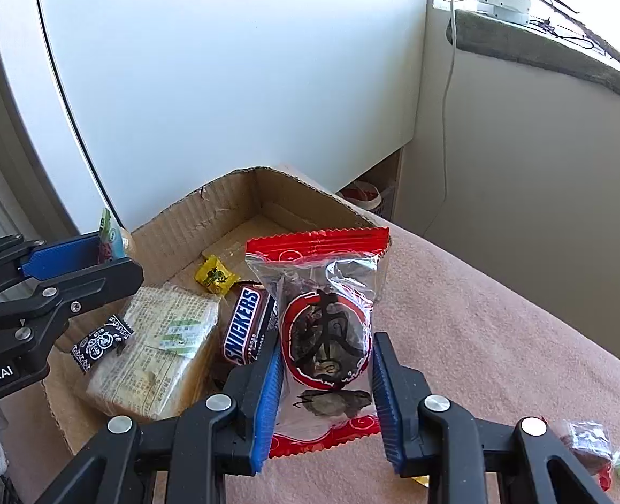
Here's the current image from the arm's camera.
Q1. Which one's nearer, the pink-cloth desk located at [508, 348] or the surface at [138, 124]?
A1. The pink-cloth desk located at [508, 348].

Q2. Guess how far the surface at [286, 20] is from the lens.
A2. 12.3 inches.

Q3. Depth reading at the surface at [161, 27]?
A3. 8.7 inches.

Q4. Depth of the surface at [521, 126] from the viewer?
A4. 19.1 inches.

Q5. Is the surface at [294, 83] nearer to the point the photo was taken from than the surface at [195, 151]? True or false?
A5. False.

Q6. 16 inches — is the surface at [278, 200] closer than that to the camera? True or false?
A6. True.

